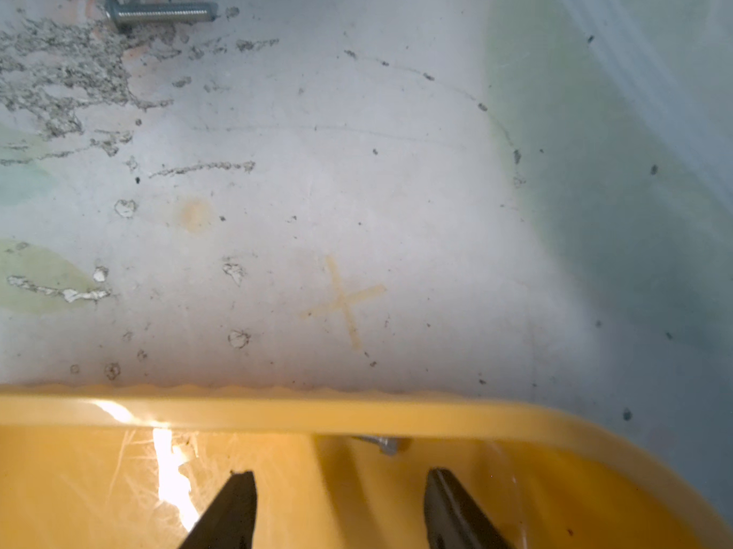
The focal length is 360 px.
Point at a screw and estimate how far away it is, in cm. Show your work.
Position in the image: (177, 12)
Edge pixels: (105, 11), (211, 20)
Size in the image = √((211 − 105)² + (20 − 11)²) = 106 px
True size ≈ 4.0 cm
Distance from the camera = focal length × true size / size in the image = 360 × 4.0 / 106 = 13.6 cm
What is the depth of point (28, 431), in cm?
13.3
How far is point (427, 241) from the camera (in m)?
0.134
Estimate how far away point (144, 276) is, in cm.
13.8
